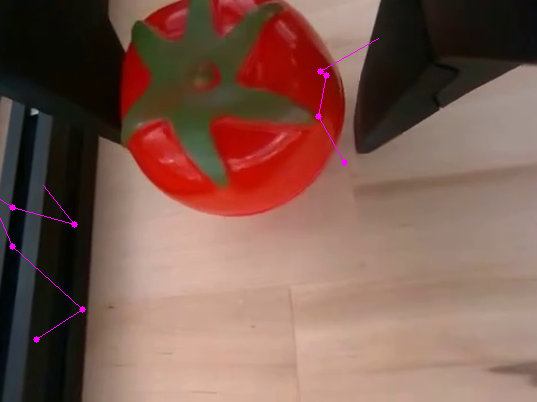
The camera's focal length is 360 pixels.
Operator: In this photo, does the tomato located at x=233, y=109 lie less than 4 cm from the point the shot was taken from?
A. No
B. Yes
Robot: A.
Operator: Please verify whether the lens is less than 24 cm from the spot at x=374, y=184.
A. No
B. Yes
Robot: B.
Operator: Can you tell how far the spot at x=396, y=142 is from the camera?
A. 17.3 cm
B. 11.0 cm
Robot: B.
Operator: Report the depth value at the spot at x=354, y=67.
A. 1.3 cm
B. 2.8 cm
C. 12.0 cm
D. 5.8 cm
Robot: C.
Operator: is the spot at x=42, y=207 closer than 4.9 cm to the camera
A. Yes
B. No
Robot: B.
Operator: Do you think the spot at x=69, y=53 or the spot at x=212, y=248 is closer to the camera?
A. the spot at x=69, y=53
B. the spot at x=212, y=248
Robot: A.
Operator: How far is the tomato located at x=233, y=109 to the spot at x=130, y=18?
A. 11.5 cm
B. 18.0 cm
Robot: A.
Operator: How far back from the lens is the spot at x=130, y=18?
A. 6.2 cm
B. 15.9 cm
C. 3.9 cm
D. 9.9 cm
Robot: B.
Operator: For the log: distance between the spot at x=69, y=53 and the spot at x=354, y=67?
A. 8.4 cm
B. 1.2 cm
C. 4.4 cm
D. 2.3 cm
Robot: A.
